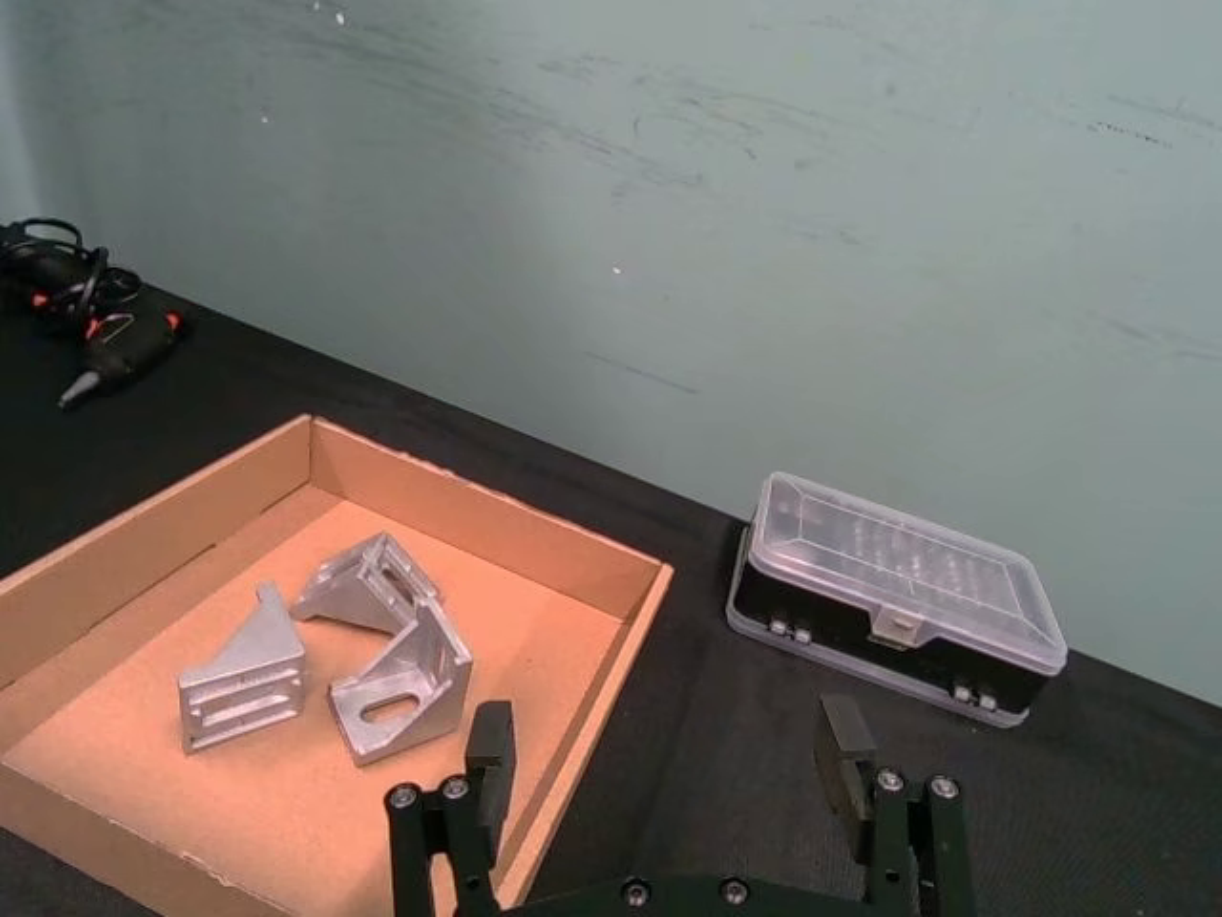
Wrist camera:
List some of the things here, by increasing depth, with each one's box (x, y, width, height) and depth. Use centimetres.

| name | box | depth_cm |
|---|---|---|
| silver metal bracket | [178, 583, 128, 170] | 25.4 |
| silver metal bracket | [328, 600, 146, 166] | 29.5 |
| silver metal bracket | [292, 533, 149, 101] | 31.1 |
| brown cardboard box | [0, 418, 670, 499] | 35.9 |
| clear plastic case | [727, 472, 340, 254] | 36.0 |

